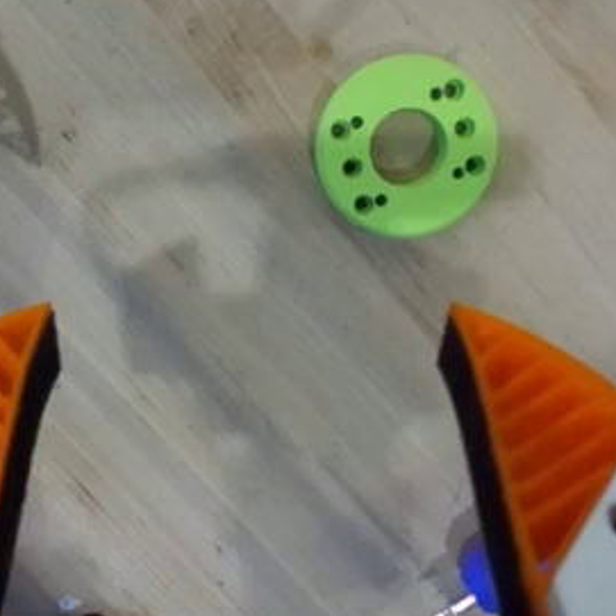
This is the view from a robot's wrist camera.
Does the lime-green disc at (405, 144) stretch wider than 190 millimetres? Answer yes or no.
No.
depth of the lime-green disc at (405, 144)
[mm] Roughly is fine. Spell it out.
Four hundred thirty-two millimetres.
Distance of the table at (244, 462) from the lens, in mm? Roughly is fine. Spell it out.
Four hundred sixty-seven millimetres.
